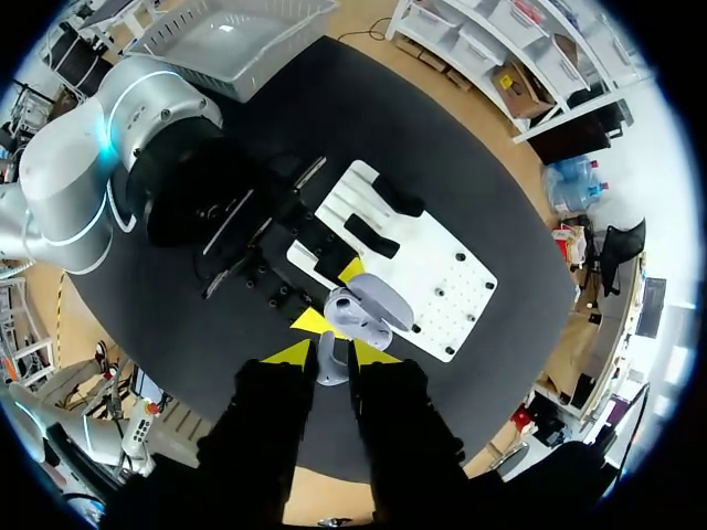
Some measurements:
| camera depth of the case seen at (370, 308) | 5.5 in |
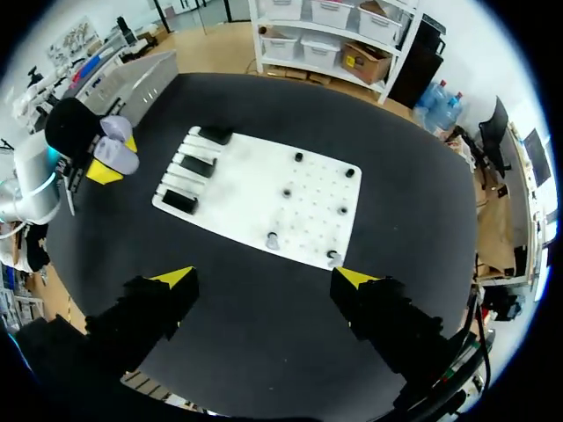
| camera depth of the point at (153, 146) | 11.9 in |
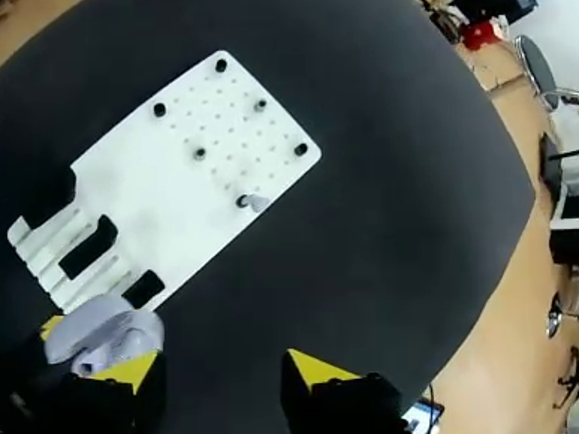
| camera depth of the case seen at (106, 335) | 4.6 in |
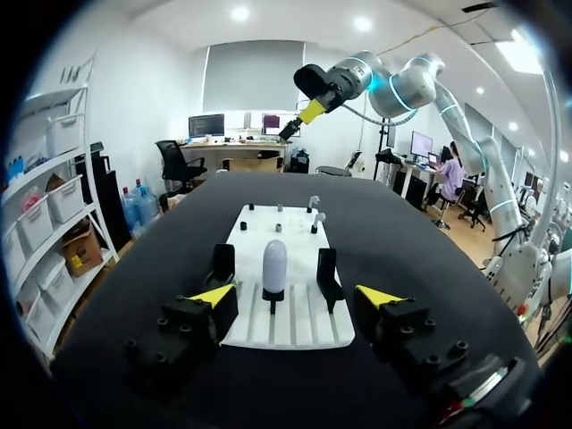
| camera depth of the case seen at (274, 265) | 6.7 in |
